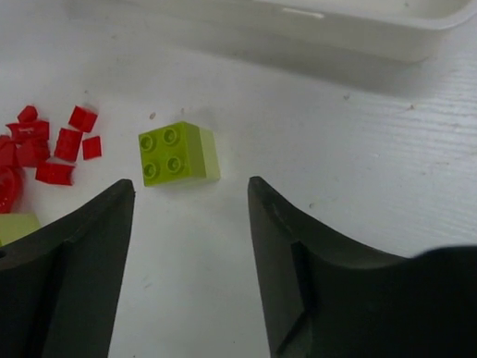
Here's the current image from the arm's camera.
- If the red lego near (x=83, y=117) stays put and the small green lego near (x=177, y=152) is nudged so they separate, which way is the small green lego near (x=177, y=152) nudged, right or left, as the camera sees it?
- right
- To separate the red lego near (x=83, y=117) from the small green lego near (x=177, y=152) by inserting the gripper between them, on which side of the red lego near (x=83, y=117) does it enter in the image, left or right?
- right
